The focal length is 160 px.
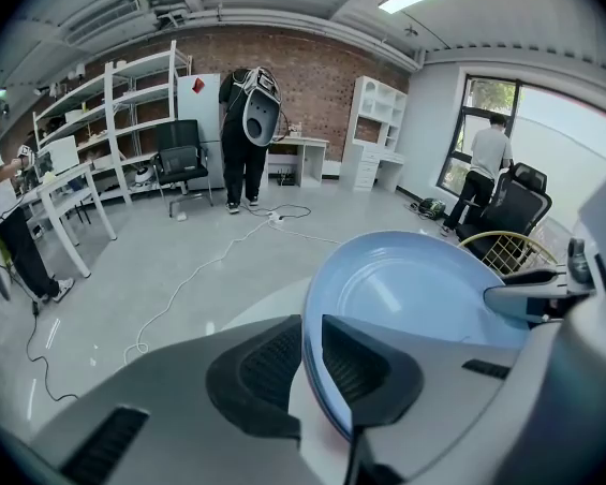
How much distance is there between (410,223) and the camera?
1.823 metres

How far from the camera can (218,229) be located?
4.465ft

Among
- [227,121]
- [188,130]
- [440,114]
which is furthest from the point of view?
[440,114]

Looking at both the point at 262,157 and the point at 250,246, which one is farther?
the point at 262,157

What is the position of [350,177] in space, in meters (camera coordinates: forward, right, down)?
(2.568, 0.799, -1.103)

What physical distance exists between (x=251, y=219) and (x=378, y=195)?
6.820 feet

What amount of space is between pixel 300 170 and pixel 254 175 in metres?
0.957

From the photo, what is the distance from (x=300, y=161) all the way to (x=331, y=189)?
653 mm

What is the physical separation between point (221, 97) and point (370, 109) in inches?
89.88

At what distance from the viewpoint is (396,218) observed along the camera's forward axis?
1897 millimetres

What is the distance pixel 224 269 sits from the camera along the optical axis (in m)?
1.012

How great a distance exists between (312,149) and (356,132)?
95.7cm

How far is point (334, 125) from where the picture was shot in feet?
7.757

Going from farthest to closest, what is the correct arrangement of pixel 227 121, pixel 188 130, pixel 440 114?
1. pixel 440 114
2. pixel 188 130
3. pixel 227 121

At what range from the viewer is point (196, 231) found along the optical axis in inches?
51.46

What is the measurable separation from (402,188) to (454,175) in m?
1.006

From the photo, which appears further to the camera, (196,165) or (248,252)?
(196,165)

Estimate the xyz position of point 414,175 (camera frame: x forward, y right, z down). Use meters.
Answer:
(2.532, 2.091, -1.252)

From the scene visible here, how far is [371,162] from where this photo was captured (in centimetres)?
229.3

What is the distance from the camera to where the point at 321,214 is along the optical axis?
5.760 feet

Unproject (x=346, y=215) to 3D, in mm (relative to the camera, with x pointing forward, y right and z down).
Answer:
(1804, 504, -313)

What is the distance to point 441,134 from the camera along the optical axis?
6.082 feet

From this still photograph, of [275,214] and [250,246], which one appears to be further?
[275,214]
